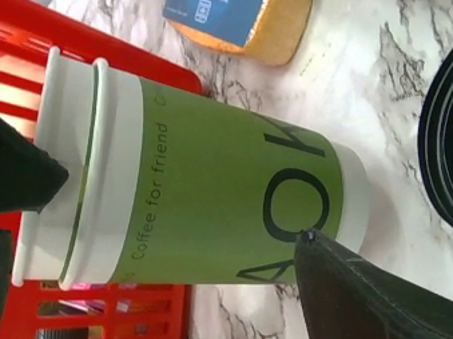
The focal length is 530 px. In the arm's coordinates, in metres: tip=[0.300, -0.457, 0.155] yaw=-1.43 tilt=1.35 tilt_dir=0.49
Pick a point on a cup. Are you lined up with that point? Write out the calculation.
Cup: pixel (190, 190)
Going straight down, the gripper lands at: (424, 269)
Error right in the picture: about -0.009 m
Error up in the picture: about 0.020 m
Picture right, in the arm's axes = (cos(yaw), sin(yaw)) = (cos(-1.43), sin(-1.43)) = (0.140, -0.990)
Picture up, in the arm's axes = (-sin(yaw), cos(yaw)) = (0.990, 0.140)
Move = error right * picture right + error up * picture up = -0.009 * (0.140, -0.990) + 0.020 * (0.990, 0.140) = (0.019, 0.012) m
New position = tip + move = (0.300, -0.457) + (0.019, 0.012) = (0.319, -0.445) m
Length of the move = sqrt(0.019^2 + 0.012^2) = 0.022 m
Lined up (within 0.02 m)? 0.022 >= 0.02, so no
